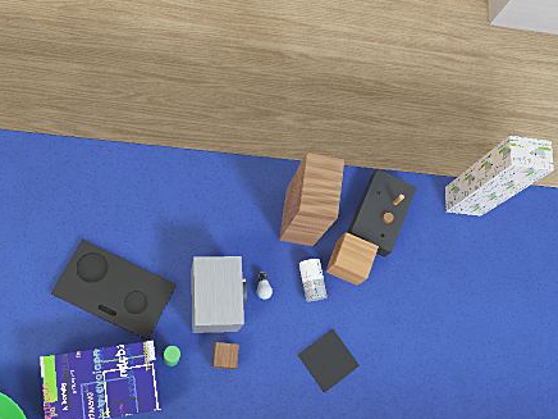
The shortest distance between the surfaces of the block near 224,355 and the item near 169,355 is 50 mm.
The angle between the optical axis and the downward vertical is 21 deg.
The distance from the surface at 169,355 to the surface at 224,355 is 89 mm.
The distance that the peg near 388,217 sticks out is 7 mm.
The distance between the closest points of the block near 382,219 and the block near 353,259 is 8 mm.
